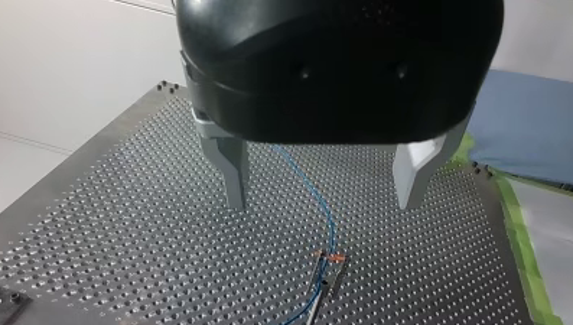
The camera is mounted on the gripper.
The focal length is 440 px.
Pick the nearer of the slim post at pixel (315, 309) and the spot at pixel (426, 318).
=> The slim post at pixel (315, 309), it seems.
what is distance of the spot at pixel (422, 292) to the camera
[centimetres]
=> I'd say 65.1 centimetres.
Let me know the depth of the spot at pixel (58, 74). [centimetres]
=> Roughly 166.6 centimetres.
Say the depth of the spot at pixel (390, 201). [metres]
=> Estimated at 0.841 metres.
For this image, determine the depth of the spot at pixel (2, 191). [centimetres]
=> The depth is 162.7 centimetres.
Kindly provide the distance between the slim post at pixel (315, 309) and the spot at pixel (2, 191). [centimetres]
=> Close to 157.5 centimetres.
